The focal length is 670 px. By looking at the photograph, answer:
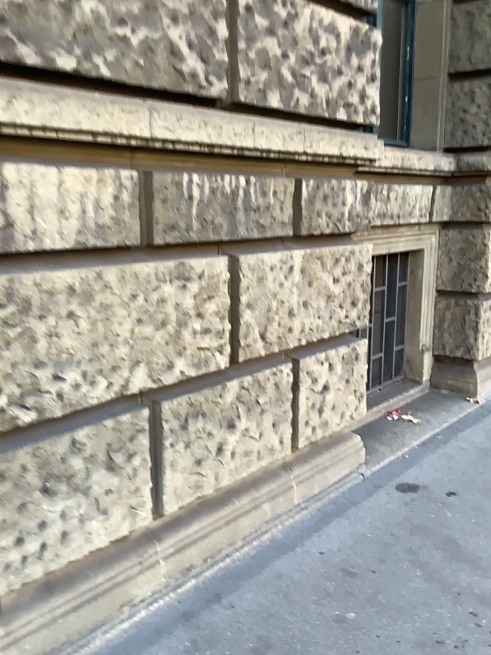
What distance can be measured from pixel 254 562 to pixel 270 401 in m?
0.69

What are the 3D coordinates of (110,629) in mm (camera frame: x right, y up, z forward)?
(-469, -1049, 2332)

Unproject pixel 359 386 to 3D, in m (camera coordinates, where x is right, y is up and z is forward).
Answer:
(0.60, -0.31, 3.53)

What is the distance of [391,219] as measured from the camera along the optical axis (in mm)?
4017

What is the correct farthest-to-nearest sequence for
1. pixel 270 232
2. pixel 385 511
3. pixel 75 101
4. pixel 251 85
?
pixel 385 511 > pixel 270 232 > pixel 251 85 > pixel 75 101

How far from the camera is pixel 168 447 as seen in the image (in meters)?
2.54

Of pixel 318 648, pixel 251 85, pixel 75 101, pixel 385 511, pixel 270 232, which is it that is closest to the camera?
pixel 75 101

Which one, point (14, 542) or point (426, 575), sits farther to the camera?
point (426, 575)

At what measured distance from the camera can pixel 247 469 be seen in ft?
9.74

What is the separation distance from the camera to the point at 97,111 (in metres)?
2.06

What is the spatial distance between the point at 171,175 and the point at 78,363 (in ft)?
2.46

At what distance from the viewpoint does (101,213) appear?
216 centimetres

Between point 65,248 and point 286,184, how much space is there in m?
1.19

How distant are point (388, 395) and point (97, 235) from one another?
3046 mm

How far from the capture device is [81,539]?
2265mm

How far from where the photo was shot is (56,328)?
2061mm

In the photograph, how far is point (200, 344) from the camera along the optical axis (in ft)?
8.61

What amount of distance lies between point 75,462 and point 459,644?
144cm

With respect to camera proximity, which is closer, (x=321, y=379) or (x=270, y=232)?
(x=270, y=232)

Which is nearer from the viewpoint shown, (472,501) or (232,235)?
(232,235)

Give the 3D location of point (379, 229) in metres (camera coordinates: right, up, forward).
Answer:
(0.76, 0.56, 3.85)

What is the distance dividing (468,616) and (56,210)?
201 cm

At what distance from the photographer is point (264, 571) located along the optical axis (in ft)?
8.88
